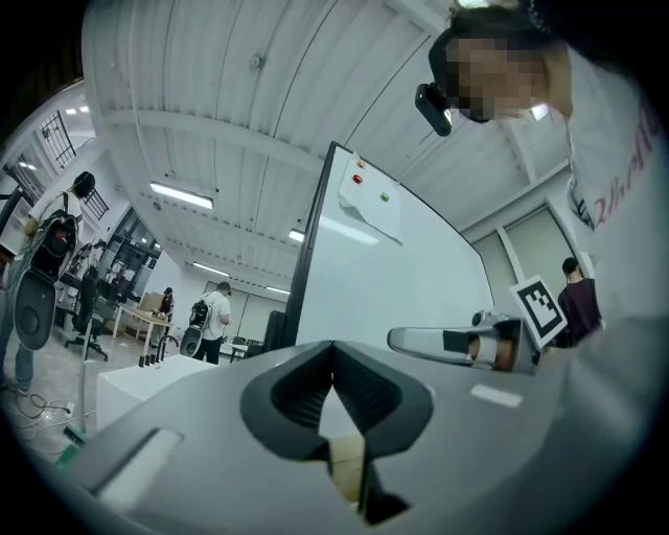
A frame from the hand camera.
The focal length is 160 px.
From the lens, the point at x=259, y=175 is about 1.692 metres away.
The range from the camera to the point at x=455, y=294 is 0.437 metres.
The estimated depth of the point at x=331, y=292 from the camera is 0.244 metres.
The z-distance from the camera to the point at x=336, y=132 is 1.228 metres.
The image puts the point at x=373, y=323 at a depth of 0.258 metres.
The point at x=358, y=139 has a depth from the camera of 1.272 metres.
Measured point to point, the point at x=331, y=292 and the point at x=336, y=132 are 1.647 metres apart.
